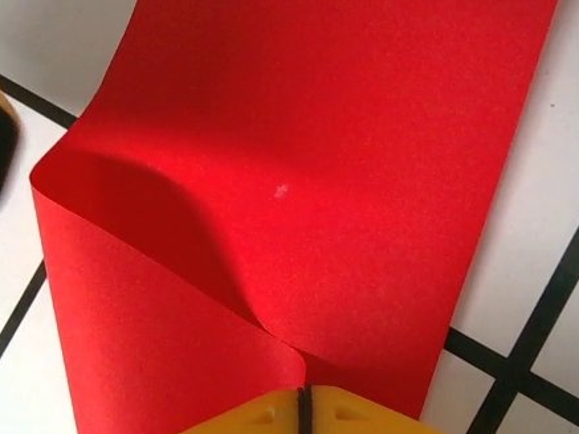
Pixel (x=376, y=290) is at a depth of 9.6 cm.
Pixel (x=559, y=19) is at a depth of 9.7 cm.
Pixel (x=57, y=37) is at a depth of 14.3 cm.
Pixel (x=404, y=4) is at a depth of 10.8 cm.
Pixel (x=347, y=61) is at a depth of 11.0 cm.
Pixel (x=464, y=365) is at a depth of 8.9 cm.
